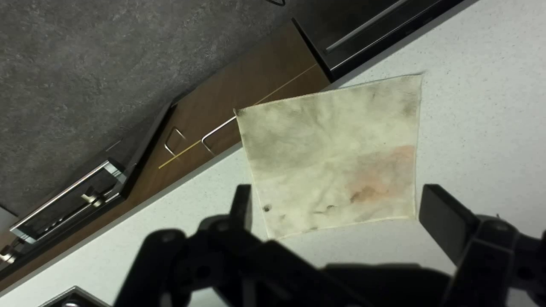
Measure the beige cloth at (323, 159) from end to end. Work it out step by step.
Actual size ≈ 28.8 cm
Edge pixels: (251, 171), (415, 145)
Apparent size = √((415 − 251)² + (171 − 145)²) = 166 px
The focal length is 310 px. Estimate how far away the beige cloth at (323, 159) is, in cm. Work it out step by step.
Depth = focal length × actual size ÷ apparent size = 310 × 28.8 ÷ 166 = 53.8 cm
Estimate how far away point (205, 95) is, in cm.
110.6
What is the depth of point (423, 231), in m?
0.662
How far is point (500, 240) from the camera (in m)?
0.106
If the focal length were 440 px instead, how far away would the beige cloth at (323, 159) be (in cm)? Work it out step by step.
Depth = focal length × actual size ÷ apparent size = 440 × 28.8 ÷ 166 = 76.3 cm
